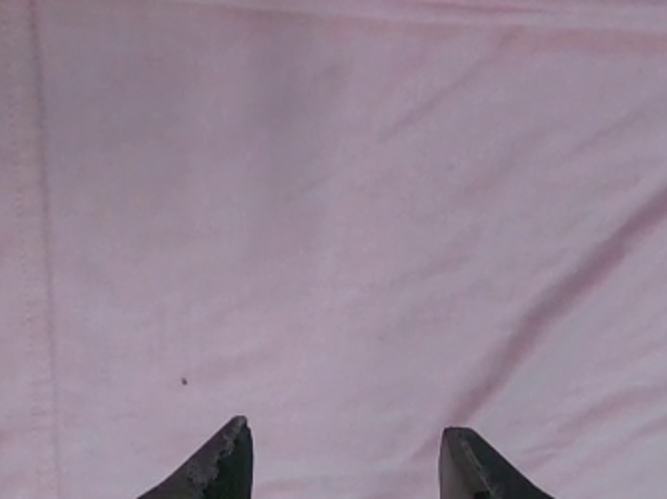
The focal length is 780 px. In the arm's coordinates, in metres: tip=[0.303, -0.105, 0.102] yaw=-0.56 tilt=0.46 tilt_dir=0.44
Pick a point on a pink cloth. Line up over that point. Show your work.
Pink cloth: pixel (594, 162)
Going straight down, the gripper lands at: (271, 262)
Gap right in the image ~ 0.099 m
Gap up in the image ~ 0.022 m
Image right, in the arm's axes = (cos(yaw), sin(yaw)) = (cos(-0.56), sin(-0.56)) = (0.847, -0.531)
Image up, in the arm's axes = (-sin(yaw), cos(yaw)) = (0.531, 0.847)
Move = gap right * image right + gap up * image up = 0.099 * (0.847, -0.531) + 0.022 * (0.531, 0.847) = (0.096, -0.034) m
Goal = tip + move = (0.303, -0.105) + (0.096, -0.034) = (0.399, -0.139) m
Distance to move = sqrt(0.096**2 + (-0.034)**2) = 0.102 m
Already lined up (within 0.02 m)? 0.102 >= 0.02, so no
